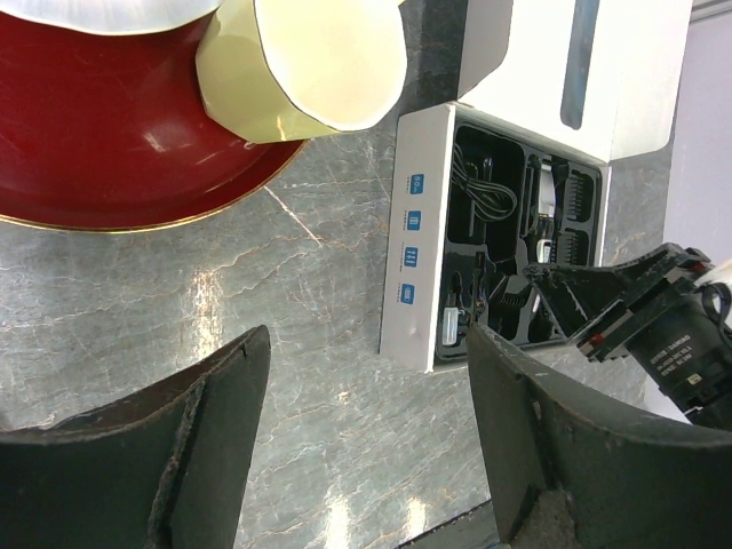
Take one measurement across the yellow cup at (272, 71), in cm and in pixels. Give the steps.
True size ≈ 11.0 cm
Endpoints: (198, 71), (405, 71)
Size in the image = 405 - 198 = 207 px
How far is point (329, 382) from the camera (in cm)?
36.4
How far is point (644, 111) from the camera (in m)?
0.459
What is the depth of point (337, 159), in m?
0.346
